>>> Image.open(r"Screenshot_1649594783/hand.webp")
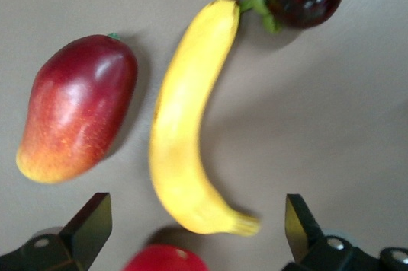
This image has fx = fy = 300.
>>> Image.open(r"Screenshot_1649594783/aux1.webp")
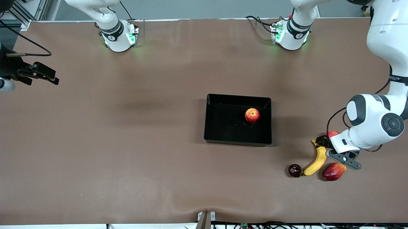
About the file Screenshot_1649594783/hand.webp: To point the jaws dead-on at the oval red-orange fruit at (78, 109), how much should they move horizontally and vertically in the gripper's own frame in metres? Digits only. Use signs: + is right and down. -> -0.081, -0.051
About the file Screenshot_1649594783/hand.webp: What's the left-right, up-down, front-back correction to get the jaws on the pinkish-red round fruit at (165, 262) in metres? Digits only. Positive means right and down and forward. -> -0.027, 0.060, 0.041
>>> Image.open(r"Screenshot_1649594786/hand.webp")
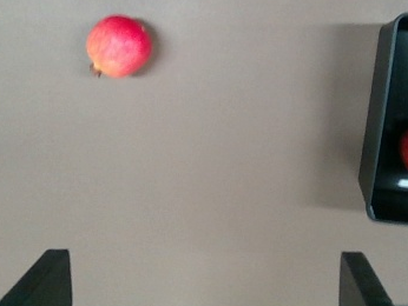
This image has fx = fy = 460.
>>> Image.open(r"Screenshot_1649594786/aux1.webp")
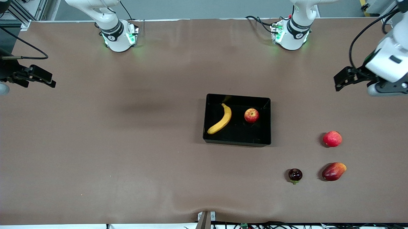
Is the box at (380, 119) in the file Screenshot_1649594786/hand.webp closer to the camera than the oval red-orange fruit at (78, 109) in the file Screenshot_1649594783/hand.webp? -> No
